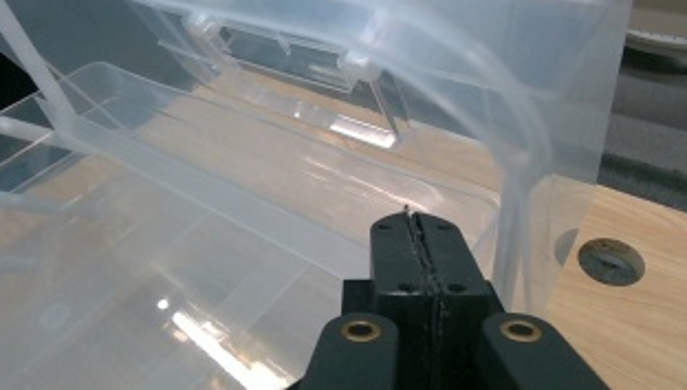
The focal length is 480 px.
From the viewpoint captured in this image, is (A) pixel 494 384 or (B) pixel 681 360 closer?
(A) pixel 494 384

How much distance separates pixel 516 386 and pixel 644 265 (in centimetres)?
37.2

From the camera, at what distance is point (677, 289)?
34.1cm

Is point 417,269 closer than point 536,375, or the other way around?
point 536,375

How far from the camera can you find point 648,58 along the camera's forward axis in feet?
5.38

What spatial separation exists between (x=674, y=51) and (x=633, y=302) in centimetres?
160.4

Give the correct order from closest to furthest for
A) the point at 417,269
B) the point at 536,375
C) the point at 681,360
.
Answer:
1. the point at 536,375
2. the point at 417,269
3. the point at 681,360

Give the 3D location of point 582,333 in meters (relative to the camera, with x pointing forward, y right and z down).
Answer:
(0.327, 0.171, 0.099)

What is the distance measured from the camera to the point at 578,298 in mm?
348

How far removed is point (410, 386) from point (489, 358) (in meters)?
0.02

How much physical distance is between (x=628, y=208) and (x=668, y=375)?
0.522 feet

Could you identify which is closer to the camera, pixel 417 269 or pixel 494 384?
pixel 494 384

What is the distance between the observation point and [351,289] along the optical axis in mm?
96

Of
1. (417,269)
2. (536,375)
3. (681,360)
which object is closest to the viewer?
(536,375)

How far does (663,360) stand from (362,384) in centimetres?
33.3

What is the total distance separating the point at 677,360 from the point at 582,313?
0.06 metres

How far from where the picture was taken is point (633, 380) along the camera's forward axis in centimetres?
29.7

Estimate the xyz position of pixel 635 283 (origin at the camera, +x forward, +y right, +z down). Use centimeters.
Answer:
(35.1, 22.4, 6.8)

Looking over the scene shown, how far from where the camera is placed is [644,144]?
1.33 metres

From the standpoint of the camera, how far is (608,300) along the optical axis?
342 millimetres

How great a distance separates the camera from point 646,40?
1.57 meters

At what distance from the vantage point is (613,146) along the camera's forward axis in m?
1.34

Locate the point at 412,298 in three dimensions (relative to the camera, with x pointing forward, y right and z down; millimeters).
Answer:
(83, 12, 18)
